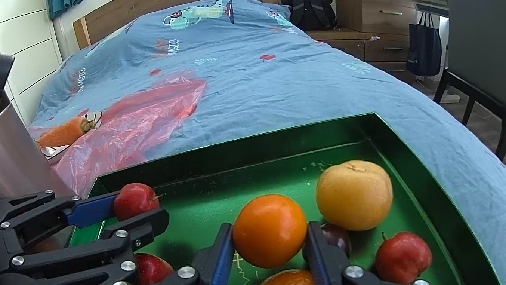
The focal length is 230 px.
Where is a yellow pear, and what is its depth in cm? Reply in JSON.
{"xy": [355, 195], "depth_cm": 12.7}
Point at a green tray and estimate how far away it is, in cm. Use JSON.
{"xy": [418, 192], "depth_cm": 15.4}
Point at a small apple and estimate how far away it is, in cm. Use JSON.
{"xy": [403, 257], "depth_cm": 10.4}
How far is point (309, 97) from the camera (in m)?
0.311
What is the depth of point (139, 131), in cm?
24.9
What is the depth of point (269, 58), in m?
0.534
